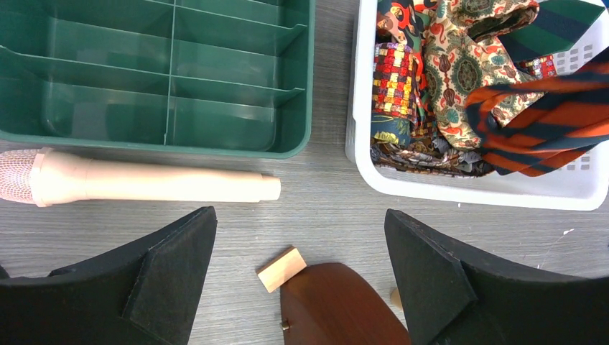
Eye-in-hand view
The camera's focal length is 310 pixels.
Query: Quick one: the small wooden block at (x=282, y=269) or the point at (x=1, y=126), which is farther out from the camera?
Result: the small wooden block at (x=282, y=269)
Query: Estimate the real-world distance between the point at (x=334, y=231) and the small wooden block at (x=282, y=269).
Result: around 0.077 metres
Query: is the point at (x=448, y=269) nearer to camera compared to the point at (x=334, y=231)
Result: yes
